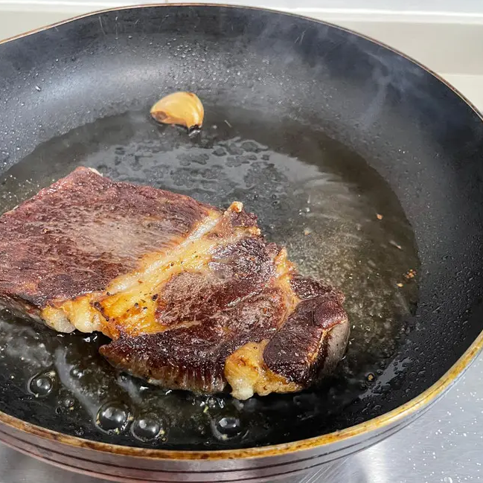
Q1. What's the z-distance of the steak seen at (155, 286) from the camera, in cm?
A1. 32.1 cm

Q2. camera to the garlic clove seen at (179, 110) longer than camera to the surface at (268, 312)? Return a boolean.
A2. true

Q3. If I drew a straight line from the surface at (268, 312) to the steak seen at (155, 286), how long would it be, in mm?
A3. 50 mm

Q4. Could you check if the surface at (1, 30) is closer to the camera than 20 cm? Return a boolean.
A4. false

